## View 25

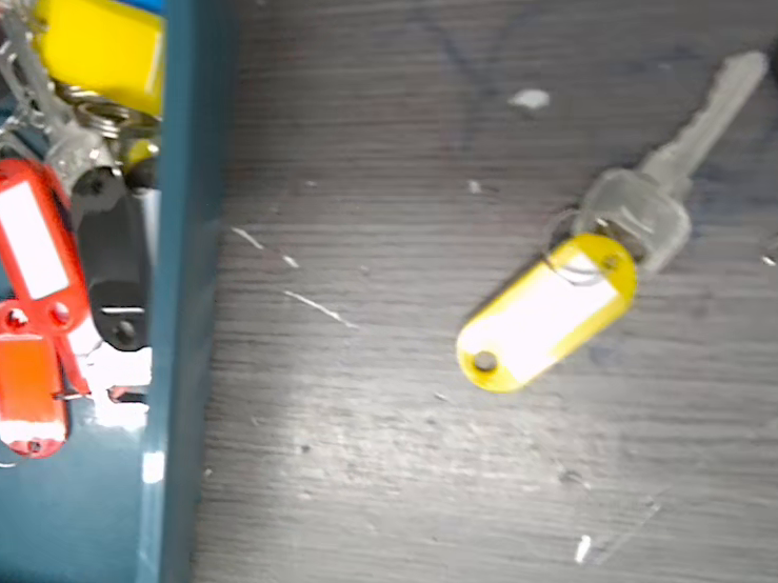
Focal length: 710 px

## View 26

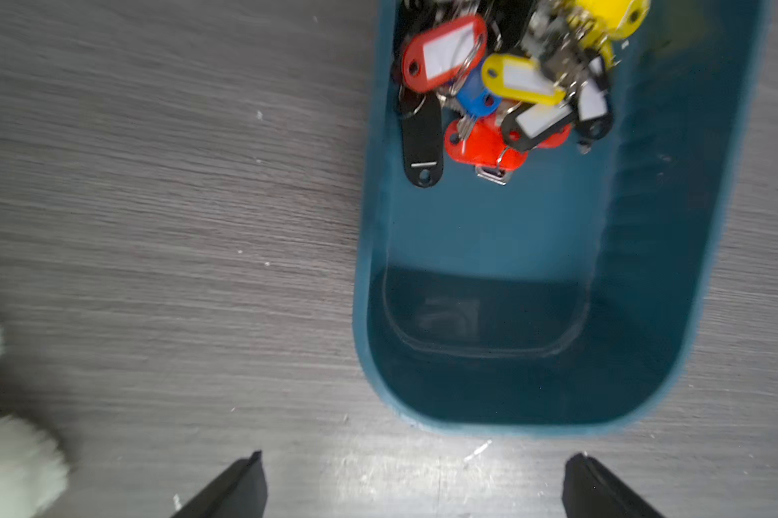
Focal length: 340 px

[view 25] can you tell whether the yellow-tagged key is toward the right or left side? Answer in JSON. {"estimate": "right"}
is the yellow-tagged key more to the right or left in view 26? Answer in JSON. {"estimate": "right"}
